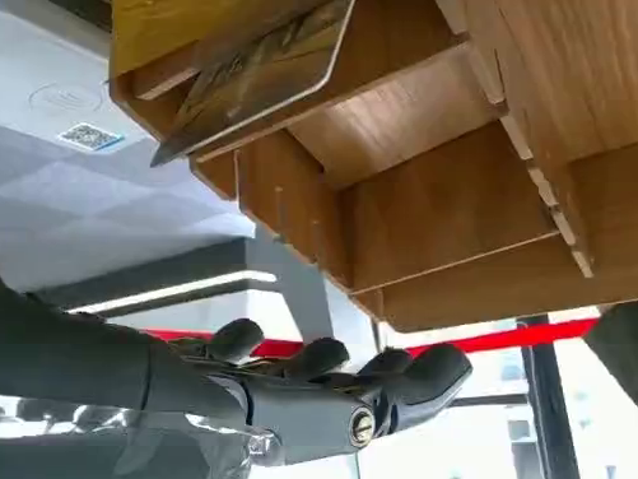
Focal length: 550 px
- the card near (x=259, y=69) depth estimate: 5.2 in
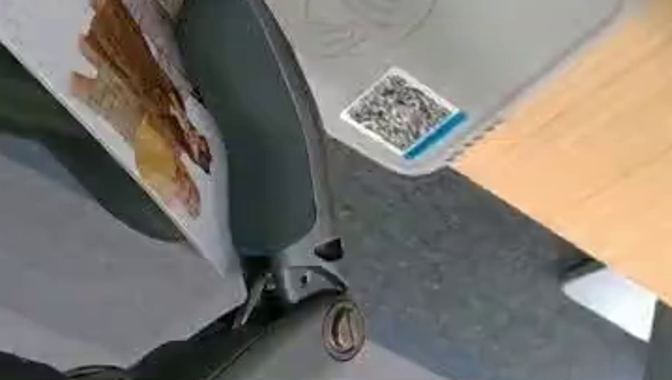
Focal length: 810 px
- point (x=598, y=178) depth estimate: 10.2 in
